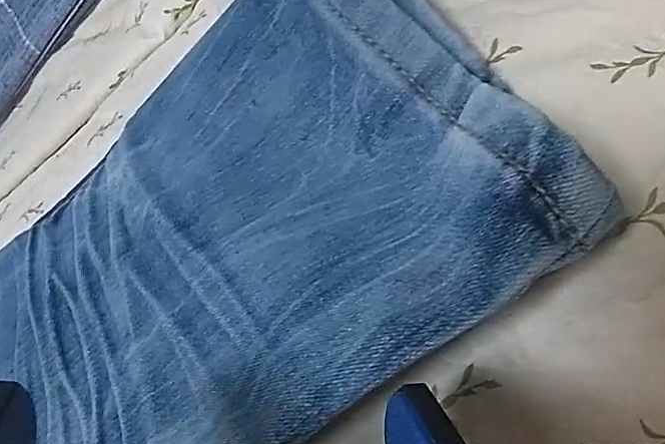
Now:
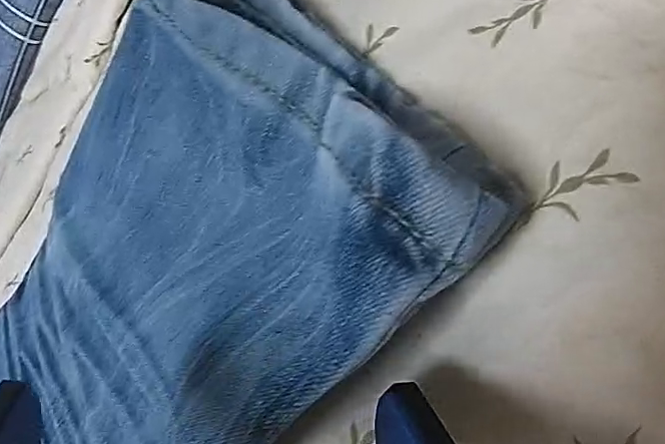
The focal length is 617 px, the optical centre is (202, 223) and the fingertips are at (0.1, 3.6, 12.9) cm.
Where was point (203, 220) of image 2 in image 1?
[305, 175]
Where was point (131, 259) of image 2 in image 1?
[218, 198]
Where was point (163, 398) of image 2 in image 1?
[251, 331]
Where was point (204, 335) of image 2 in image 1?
[311, 276]
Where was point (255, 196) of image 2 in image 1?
[365, 163]
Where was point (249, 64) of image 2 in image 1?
[387, 42]
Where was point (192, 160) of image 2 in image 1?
[300, 119]
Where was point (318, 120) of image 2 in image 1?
[454, 105]
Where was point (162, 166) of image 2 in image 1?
[264, 119]
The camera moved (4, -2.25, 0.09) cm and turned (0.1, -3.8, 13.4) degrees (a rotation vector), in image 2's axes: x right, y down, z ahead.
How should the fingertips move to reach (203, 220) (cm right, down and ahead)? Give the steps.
Match in image 1: (305, 175)
Lens distortion: small
Corrected for the turn = (305, 175) rotated by (-0.1, 3.8, -13.4) degrees = (333, 148)
Shift in x = 333 - 203 = 130 px
Pixels from centre = 333 - 202 = 131 px
Depth = (focal length * move right - pixels from centre * move ahead) / shift = (617 * 4 - 131 * 0.09) / 130 = (2468 - 11.79) / 130 = 2456.21 / 130 = 18.9 cm
Right of the camera = (x - centre x) * depth / focal length = (203 - 202) * 18.9 / 617 = 0.0 cm
Down from the camera = (y - centre y) * depth / focal length = (220 - 223) * 18.9 / 617 = -0.1 cm
Offset = (right, down, depth) - fingertips = (0.0, -0.1, 18.9) - (0.1, 3.6, 12.9) = (-0.1, -3.7, 6.0) cm
If I closed now, would that point be between the fingertips? no
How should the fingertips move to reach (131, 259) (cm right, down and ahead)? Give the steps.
Match in image 1: (218, 198)
Lens distortion: small
Corrected for the turn = (218, 198) rotated by (-0.1, 3.8, -13.4) degrees = (253, 191)
Shift in x = 253 - 131 = 122 px
Pixels from centre = 253 - 202 = 51 px
Depth = (focal length * move right - pixels from centre * move ahead) / shift = (617 * 4 - 51 * 0.09) / 122 = (2468 - 4.59) / 122 = 2463.41 / 122 = 20.2 cm
Right of the camera = (x - centre x) * depth / focal length = (131 - 202) * 20.2 / 617 = -2.3 cm
Down from the camera = (y - centre y) * depth / focal length = (259 - 223) * 20.2 / 617 = 1.2 cm
Offset = (right, down, depth) - fingertips = (-2.3, 1.2, 20.2) - (0.1, 3.6, 12.9) = (-2.4, -2.4, 7.3) cm
If I closed now, would that point be between the fingertips? no
